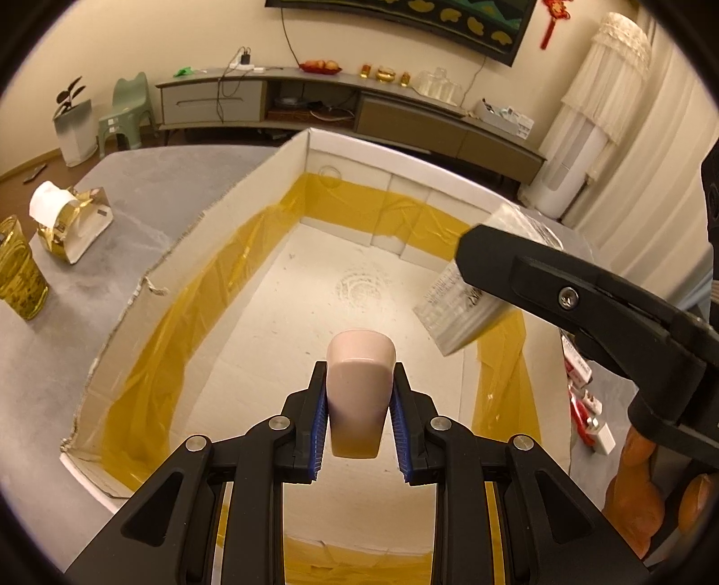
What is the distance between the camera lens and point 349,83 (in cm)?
103.3

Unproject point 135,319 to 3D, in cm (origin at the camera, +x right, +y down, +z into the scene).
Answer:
(-10.0, 1.0, 9.7)

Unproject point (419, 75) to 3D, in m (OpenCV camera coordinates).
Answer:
(0.374, -1.308, 1.206)

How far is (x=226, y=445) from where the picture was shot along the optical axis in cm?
7.3

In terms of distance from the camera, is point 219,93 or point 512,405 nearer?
point 512,405

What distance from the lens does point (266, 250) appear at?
0.802 feet

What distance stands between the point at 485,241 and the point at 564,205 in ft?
6.772

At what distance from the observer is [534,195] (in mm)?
1466

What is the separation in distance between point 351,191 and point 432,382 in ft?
0.656

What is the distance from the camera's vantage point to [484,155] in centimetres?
128.8

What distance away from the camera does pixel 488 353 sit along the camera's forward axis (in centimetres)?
21.8

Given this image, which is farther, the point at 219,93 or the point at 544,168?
the point at 544,168

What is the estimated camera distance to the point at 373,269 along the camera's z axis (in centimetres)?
29.8

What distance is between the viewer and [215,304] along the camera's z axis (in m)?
0.178

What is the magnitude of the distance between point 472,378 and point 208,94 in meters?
1.562

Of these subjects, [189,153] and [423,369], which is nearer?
[423,369]

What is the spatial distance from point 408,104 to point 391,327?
1.321 m

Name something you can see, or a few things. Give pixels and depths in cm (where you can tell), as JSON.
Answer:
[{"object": "yellow glass cup", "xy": [16, 270]}, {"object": "white cardboard box", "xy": [342, 149], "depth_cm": 23.3}, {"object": "gold tissue holder", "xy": [72, 225]}, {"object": "tissue pack", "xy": [468, 311], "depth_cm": 8.7}, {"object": "pale pink bottle", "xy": [360, 396], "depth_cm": 9.5}]
